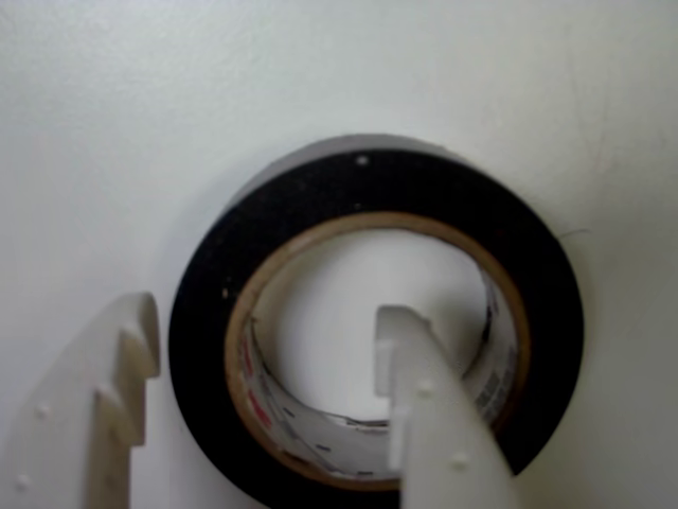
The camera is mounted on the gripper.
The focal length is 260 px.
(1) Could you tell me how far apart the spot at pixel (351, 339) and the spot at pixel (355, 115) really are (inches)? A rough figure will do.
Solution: Approx. 4 inches
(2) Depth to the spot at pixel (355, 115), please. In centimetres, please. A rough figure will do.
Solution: Approx. 10 centimetres
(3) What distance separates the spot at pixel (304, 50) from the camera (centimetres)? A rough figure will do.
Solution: Approx. 9 centimetres
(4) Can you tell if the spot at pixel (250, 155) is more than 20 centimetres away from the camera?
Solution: Nope
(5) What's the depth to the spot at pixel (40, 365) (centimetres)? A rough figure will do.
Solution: Approx. 11 centimetres
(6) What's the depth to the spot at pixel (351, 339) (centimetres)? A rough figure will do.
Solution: Approx. 11 centimetres
